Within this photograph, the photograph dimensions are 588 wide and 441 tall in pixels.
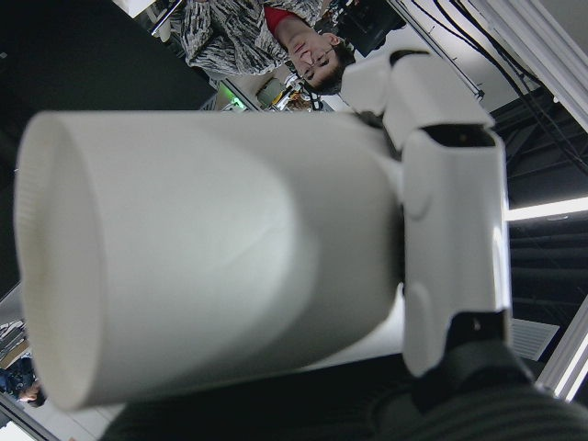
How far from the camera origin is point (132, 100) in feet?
2.022

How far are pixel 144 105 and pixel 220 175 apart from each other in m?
0.589

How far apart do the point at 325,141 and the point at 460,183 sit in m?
0.036

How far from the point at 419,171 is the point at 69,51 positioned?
26.57 inches

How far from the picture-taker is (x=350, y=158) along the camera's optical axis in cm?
10.5

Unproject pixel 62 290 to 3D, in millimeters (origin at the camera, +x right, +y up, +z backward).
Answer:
(-52, -15, -94)

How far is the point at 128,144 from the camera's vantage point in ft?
0.290

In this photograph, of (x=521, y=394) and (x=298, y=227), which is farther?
(x=298, y=227)

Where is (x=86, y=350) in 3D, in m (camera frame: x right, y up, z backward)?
(-0.043, -0.026, -0.087)

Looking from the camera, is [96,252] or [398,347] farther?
[398,347]

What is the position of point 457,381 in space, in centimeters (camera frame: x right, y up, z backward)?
(2.9, -2.9, -7.7)

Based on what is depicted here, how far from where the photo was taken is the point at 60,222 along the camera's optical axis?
9.4 centimetres

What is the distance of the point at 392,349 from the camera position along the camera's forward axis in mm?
113

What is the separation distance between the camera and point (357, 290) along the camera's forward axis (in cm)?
10.3

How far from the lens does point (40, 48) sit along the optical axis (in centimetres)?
60.7

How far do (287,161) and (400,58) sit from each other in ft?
0.136

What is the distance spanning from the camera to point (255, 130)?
0.337 ft

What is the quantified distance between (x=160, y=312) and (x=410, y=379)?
0.060 metres

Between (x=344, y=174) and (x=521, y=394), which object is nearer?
(x=521, y=394)

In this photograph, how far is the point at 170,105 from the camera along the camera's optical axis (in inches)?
24.73

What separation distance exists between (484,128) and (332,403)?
70 mm
